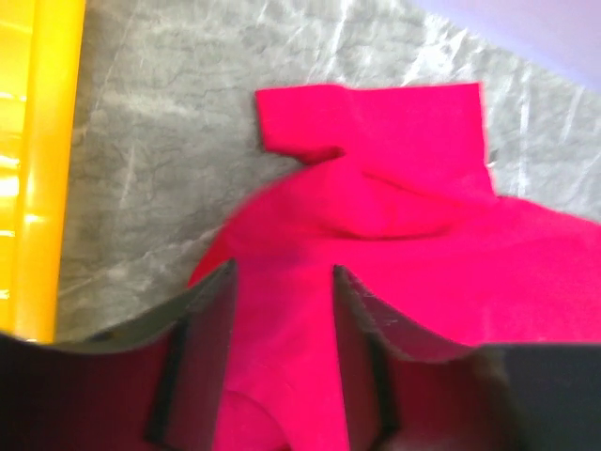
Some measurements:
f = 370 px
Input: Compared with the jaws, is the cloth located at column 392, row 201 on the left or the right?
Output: right
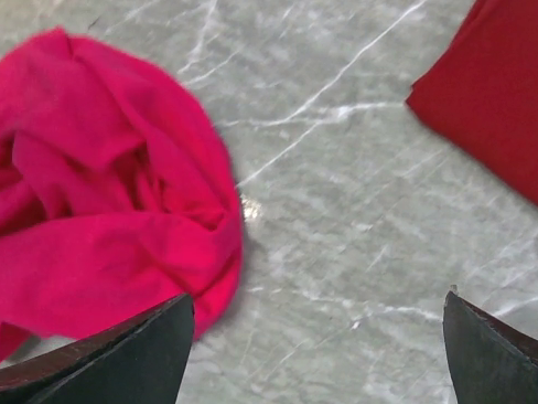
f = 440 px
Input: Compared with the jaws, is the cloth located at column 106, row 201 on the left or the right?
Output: left
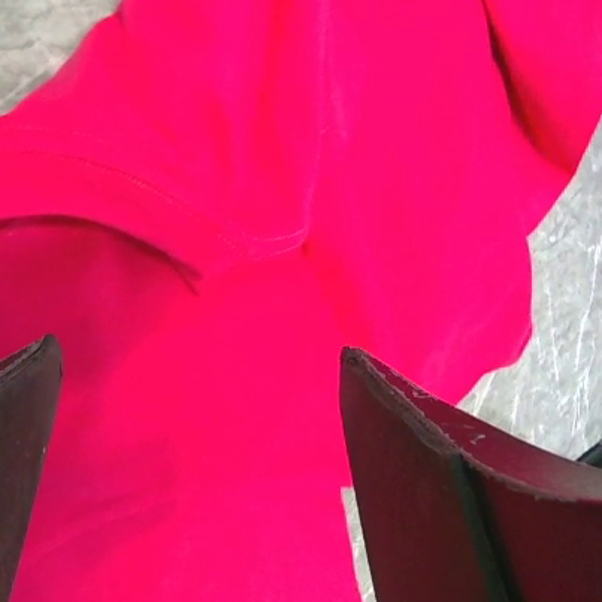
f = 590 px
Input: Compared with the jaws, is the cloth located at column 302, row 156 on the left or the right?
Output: right
